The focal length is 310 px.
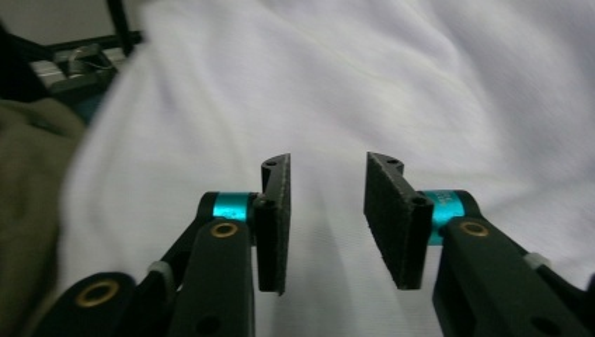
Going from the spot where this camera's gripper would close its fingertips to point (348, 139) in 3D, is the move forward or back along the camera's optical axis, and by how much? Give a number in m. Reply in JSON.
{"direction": "forward", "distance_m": 0.060}

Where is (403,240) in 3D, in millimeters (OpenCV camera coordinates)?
(27, 18, 76)

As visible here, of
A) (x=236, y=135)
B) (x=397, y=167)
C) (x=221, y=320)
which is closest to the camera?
(x=221, y=320)

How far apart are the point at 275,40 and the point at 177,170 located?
0.122 meters

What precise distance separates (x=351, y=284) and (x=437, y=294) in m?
0.063

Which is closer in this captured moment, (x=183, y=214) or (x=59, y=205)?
(x=183, y=214)

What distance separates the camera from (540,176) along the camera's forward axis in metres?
0.151

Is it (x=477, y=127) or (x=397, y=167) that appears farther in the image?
(x=477, y=127)

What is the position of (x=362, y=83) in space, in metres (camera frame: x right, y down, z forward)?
(0.042, -0.054, 0.195)

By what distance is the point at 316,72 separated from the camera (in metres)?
0.204

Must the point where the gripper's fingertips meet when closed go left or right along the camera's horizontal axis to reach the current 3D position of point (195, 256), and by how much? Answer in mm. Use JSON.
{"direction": "left", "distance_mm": 29}

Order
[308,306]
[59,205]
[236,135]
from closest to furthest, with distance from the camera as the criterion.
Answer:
[308,306] → [236,135] → [59,205]

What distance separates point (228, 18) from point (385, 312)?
0.761 ft

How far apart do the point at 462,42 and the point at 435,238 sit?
0.185m

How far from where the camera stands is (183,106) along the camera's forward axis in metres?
0.194

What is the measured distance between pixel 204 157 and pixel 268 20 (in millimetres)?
130

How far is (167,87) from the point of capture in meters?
0.203

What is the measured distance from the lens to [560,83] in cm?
18.3

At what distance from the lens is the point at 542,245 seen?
133mm

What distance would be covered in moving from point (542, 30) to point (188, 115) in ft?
0.813

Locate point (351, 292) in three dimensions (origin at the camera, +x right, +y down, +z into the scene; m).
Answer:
(0.023, 0.053, 0.129)

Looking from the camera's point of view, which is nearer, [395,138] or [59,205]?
[395,138]

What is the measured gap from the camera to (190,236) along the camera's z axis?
7.4cm

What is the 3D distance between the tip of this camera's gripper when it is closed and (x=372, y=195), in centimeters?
1.9

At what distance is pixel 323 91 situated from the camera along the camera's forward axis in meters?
0.194

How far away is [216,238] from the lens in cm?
6.7

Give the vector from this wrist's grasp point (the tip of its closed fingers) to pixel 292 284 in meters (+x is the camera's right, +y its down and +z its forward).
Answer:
(-0.011, 0.042, 0.014)
